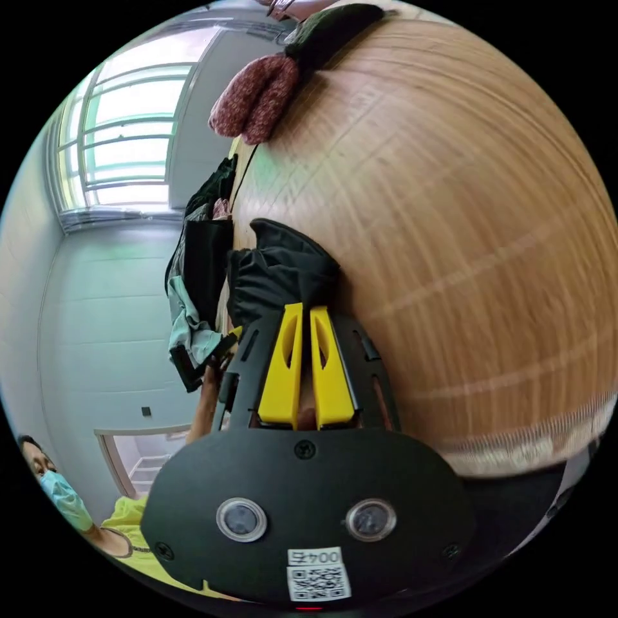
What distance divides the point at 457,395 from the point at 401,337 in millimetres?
61

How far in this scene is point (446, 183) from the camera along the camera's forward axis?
0.09 metres

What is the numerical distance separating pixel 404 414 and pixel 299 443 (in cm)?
11.6

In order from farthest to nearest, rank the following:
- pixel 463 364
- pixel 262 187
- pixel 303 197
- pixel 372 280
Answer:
pixel 262 187 → pixel 303 197 → pixel 372 280 → pixel 463 364

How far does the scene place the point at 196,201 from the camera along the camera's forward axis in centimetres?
76.6

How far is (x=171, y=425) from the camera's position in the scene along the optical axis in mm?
1481

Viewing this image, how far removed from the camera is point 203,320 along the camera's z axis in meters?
0.82

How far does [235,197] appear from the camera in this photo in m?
0.65

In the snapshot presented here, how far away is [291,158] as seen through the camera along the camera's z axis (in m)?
0.27

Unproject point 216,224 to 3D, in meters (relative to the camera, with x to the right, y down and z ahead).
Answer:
(-0.397, -0.372, 0.642)

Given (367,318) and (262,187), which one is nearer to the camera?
(367,318)

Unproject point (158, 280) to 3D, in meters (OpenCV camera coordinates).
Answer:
(-2.119, -0.458, 1.936)

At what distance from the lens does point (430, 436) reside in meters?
0.10

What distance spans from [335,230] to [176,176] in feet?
9.06

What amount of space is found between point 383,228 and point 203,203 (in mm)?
1038

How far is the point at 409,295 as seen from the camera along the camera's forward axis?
12.2 cm

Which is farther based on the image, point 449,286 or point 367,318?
point 367,318

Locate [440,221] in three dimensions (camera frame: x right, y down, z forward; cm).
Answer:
(9.2, -6.5, 9.7)

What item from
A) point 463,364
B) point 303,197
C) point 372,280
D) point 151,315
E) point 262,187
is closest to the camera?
point 463,364

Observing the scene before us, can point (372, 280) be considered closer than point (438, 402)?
No

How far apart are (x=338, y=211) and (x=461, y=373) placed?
0.630 feet

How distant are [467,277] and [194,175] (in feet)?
9.24

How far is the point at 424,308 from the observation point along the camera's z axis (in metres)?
0.11
